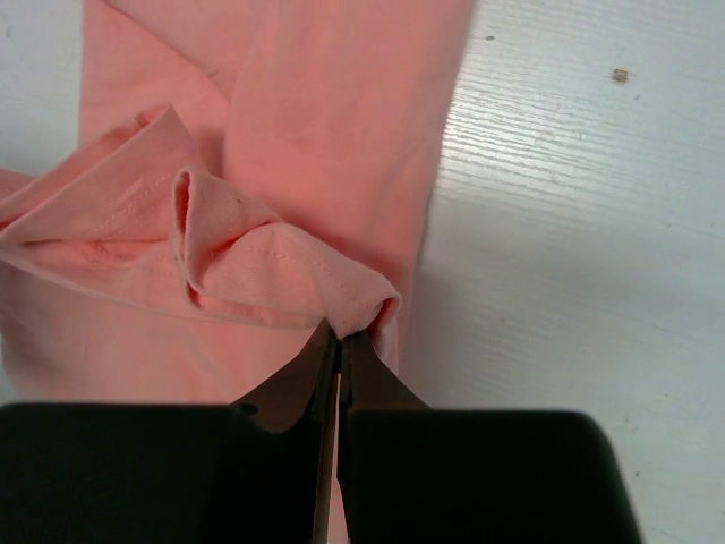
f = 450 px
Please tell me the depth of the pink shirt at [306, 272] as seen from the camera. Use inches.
5.3 in.
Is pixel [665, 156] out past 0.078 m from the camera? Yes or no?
Yes.
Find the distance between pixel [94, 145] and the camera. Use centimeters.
About 16.2 cm.
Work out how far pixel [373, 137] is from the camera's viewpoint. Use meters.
The depth is 0.196 m.
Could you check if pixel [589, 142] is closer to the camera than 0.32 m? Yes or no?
Yes.
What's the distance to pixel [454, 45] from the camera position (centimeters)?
Estimated at 18.7 cm.
